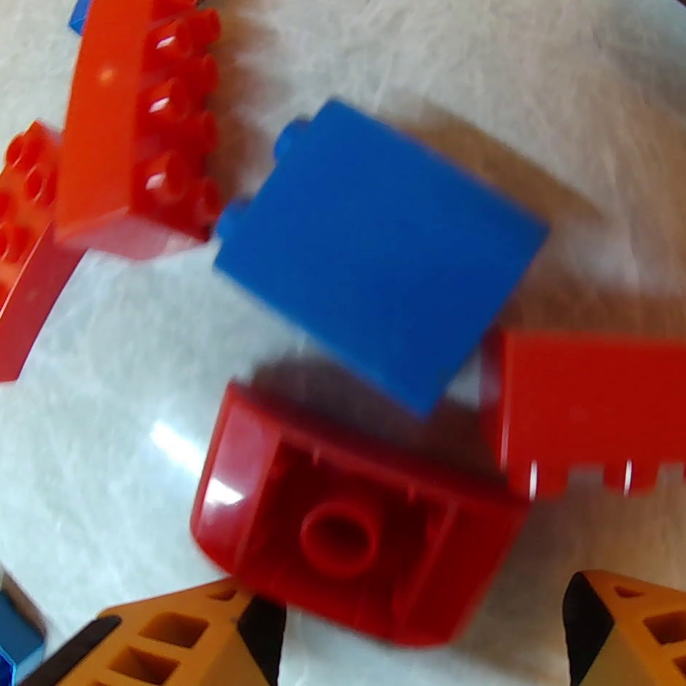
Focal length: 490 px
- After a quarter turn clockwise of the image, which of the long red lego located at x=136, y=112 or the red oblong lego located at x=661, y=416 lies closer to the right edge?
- The long red lego
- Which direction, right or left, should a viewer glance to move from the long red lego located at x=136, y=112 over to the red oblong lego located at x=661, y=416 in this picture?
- Right
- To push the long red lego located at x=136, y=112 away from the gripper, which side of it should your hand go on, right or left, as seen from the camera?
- Right
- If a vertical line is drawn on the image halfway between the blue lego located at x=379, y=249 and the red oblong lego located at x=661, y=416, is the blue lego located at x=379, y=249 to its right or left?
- Left
